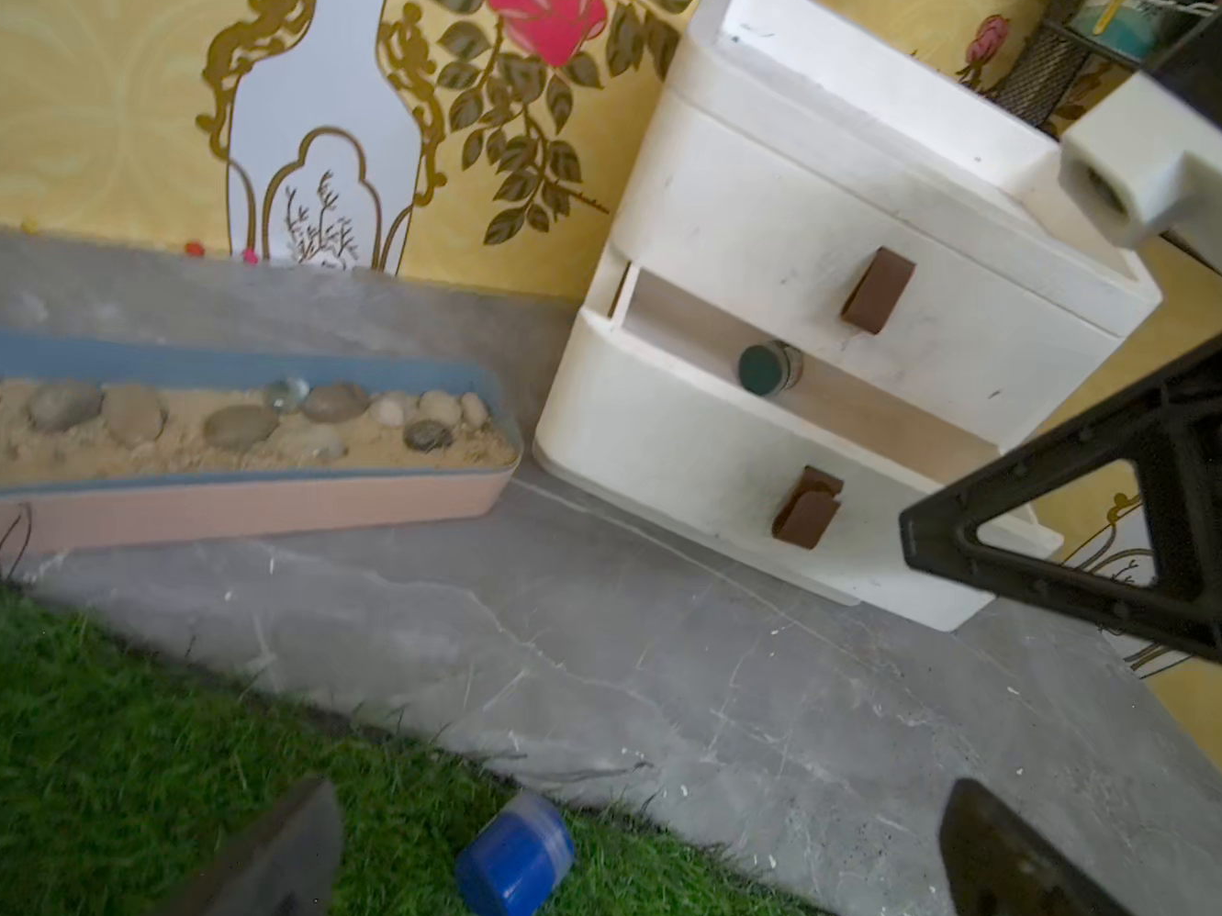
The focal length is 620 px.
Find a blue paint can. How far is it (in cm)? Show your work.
Location: (511, 864)
Edges: (481, 831), (550, 893)
Apparent span = sqrt((550 - 481)^2 + (893 - 831)^2) = 93 px
Physical span ≈ 3.3 cm
Distance from the camera = focal length * physical span / apparent span = 620 * 3.3 / 93 = 22.0 cm
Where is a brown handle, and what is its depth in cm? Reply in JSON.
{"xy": [879, 290], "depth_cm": 30.6}
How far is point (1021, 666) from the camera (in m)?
0.490
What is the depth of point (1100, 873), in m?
0.381
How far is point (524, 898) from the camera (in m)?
0.220
